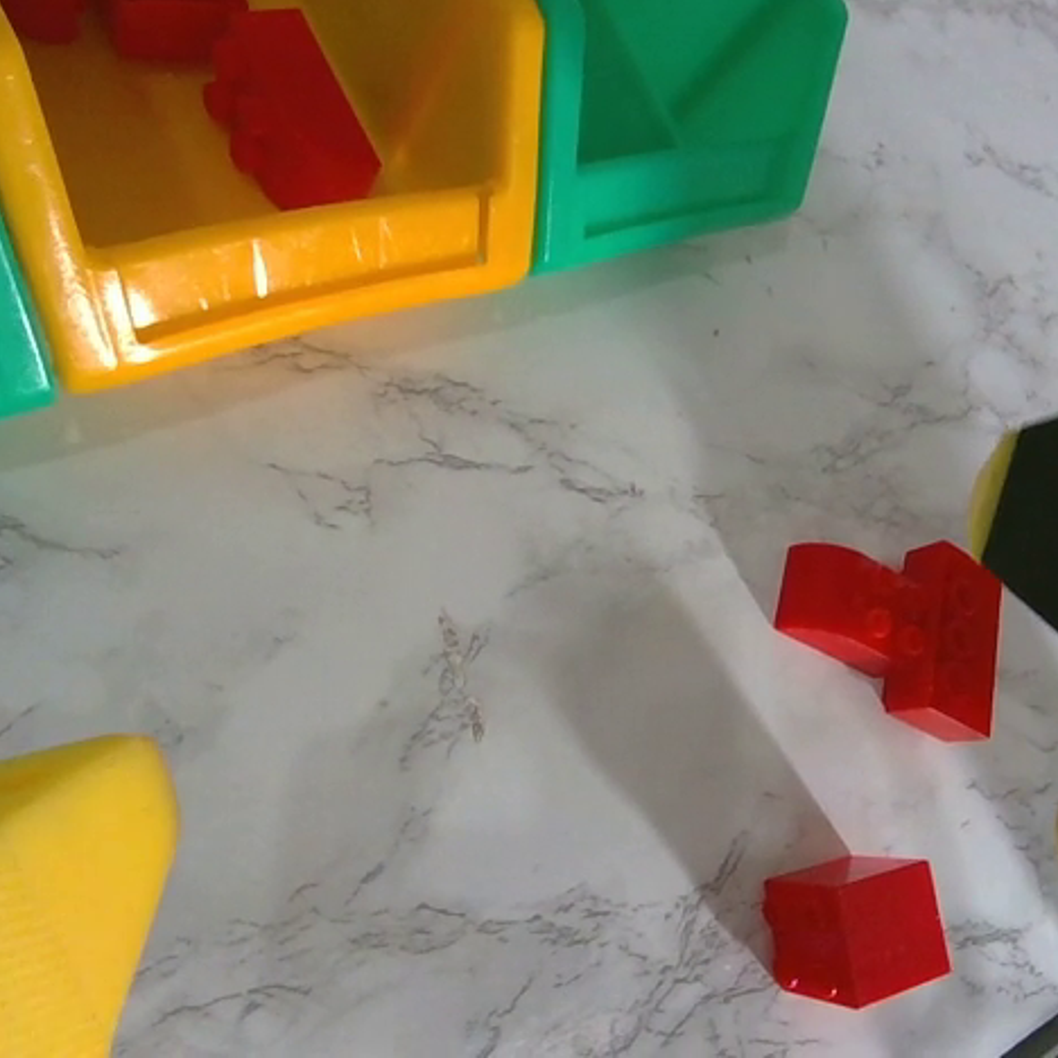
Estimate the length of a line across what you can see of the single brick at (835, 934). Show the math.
True size ≈ 4.9 cm
Endpoints: (771, 948), (940, 913)
Size in pixels = √((940 - 771)² + (948 - 913)²) = 173 px
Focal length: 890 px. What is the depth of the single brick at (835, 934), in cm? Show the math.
Distance from the camera = focal length · true size / size in pixels = 890 · 4.9 / 173 = 25.2 cm
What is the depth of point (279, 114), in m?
0.221
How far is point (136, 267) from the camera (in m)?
0.178
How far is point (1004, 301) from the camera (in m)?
0.421
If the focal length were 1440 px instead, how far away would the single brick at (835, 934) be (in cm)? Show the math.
Distance from the camera = focal length · true size / size in pixels = 1440 · 4.9 / 173 = 40.8 cm
